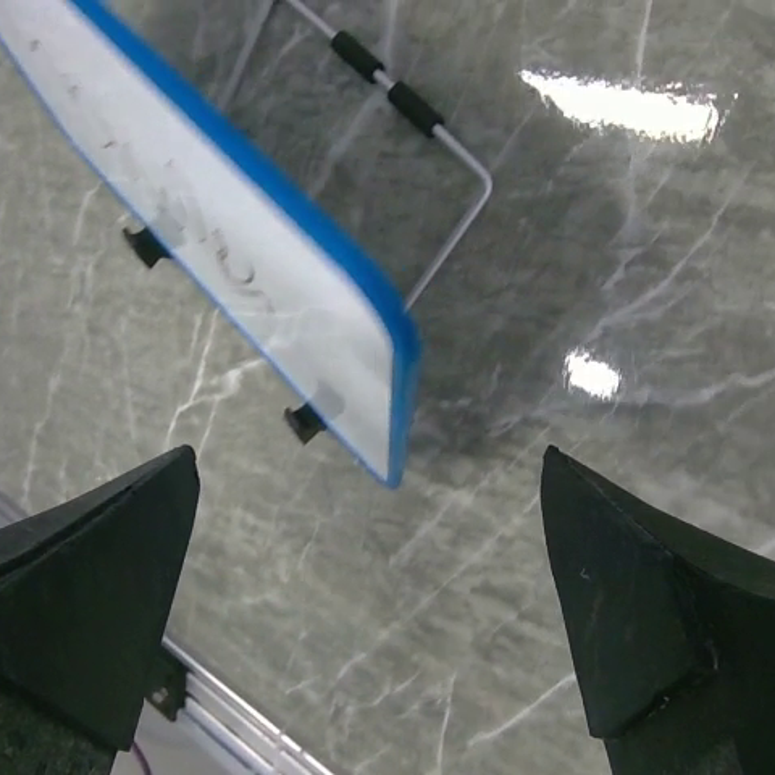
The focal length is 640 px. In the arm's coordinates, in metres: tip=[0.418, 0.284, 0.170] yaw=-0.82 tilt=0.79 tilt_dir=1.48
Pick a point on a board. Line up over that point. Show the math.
Board: at (367, 335)
Spot straight below the gripper: (584, 335)
Error right in the picture ≈ -0.005 m
Error up in the picture ≈ 0.029 m
Picture right, in the arm's axes = (cos(yaw), sin(yaw)) = (cos(-0.82), sin(-0.82)) = (0.682, -0.731)
Picture up, in the arm's axes = (-sin(yaw), cos(yaw)) = (0.731, 0.682)
Move = error right × picture right + error up × picture up = -0.005 × (0.682, -0.731) + 0.029 × (0.731, 0.682) = (0.018, 0.023) m
Goal = tip + move = (0.418, 0.284) + (0.018, 0.023) = (0.436, 0.307) m
Length of the move = √(0.018² + 0.023²) = 0.029 m
Lined up to begin with (within 0.02 m)? 0.029 ≥ 0.02, so no
